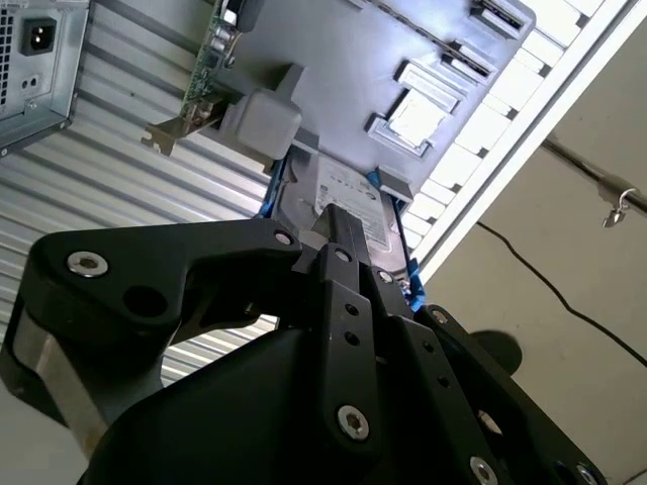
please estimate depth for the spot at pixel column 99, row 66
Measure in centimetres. Its depth is about 32.5 cm.
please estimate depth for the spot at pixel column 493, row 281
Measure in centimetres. Its depth is about 143.4 cm.
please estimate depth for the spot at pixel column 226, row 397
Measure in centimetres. Its depth is about 6.4 cm.
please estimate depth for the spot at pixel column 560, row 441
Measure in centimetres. Its depth is about 8.6 cm.
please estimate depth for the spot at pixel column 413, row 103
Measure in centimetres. Its depth is about 32.0 cm.
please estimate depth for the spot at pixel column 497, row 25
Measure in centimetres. Its depth is about 28.1 cm.
